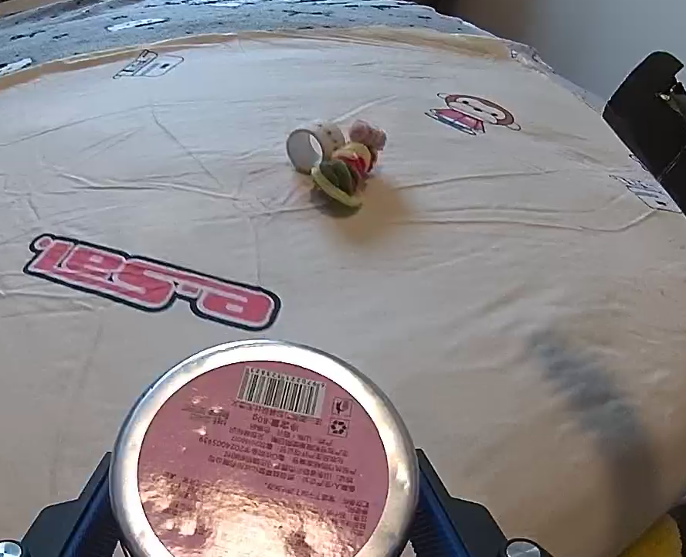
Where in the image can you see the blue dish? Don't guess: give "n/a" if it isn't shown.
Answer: n/a
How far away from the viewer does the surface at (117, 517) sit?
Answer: approximately 0.075m
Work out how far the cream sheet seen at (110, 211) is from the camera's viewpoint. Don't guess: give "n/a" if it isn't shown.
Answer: approximately 0.258m
